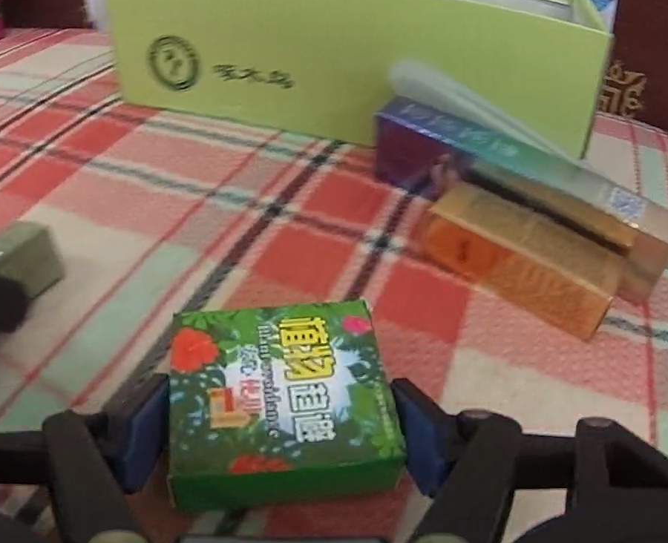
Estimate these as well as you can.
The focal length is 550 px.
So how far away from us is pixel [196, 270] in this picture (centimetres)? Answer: 21.0 cm
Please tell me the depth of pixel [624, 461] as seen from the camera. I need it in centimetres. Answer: 8.1 cm
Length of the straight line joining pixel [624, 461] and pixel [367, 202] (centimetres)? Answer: 18.7 cm
